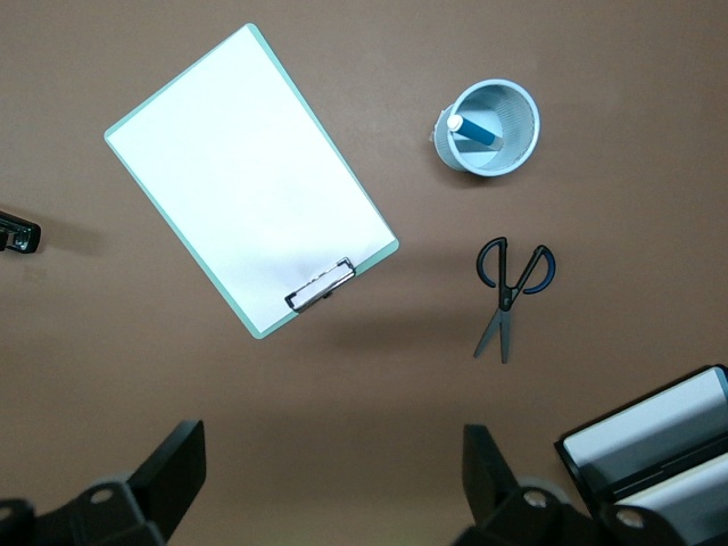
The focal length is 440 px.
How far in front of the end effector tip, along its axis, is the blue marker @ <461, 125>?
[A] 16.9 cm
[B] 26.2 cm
[B] 26.2 cm
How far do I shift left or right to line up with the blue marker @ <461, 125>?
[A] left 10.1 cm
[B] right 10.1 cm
[B] right 10.1 cm
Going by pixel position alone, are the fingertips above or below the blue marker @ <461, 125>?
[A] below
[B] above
[A] below
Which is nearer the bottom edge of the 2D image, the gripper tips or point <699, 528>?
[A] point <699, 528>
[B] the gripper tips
[A] point <699, 528>
